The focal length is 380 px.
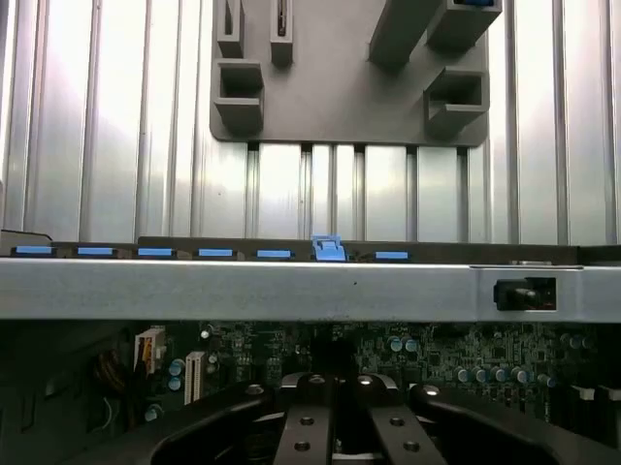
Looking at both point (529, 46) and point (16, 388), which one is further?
point (529, 46)

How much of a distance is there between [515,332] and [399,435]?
0.222 meters

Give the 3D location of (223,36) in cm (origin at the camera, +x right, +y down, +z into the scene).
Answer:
(-5.8, -13.7, 25.7)

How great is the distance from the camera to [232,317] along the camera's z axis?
10.8cm

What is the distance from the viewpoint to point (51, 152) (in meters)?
0.275

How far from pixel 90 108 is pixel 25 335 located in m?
0.194

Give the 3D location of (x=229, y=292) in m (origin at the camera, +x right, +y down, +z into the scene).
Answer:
(-0.023, 0.016, 0.108)

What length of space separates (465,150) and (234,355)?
0.745 feet

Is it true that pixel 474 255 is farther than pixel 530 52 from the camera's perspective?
No

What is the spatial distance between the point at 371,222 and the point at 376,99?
0.093 metres

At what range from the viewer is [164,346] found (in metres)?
0.249

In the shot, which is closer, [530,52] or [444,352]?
[444,352]

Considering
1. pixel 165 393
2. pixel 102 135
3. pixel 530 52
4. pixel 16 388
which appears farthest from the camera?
pixel 530 52

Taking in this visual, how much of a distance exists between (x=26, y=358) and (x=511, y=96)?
347 mm

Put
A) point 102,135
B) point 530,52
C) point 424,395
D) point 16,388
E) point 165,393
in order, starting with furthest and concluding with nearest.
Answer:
point 530,52 → point 102,135 → point 165,393 → point 16,388 → point 424,395

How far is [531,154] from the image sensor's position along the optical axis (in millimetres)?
294

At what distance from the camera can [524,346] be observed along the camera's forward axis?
26.3 cm

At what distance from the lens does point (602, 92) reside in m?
0.300

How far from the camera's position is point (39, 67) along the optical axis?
27.9 centimetres

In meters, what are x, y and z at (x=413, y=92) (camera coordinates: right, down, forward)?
(0.079, -0.110, 0.287)

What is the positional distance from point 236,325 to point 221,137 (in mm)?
136

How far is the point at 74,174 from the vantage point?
27.5 centimetres

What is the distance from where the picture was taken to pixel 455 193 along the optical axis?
0.289m
